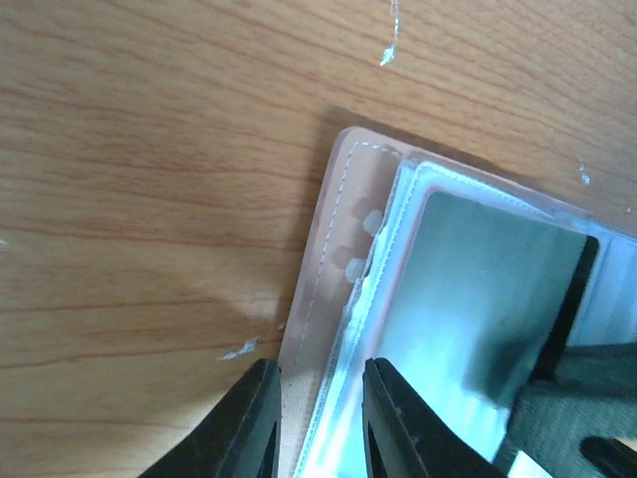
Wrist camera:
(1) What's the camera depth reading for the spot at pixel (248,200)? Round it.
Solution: 9 centimeters
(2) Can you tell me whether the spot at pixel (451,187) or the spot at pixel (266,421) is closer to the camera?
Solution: The spot at pixel (266,421)
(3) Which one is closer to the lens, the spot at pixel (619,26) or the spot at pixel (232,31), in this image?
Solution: The spot at pixel (232,31)
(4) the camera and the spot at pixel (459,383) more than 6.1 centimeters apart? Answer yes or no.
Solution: Yes
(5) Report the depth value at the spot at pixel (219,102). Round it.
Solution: 8 centimeters
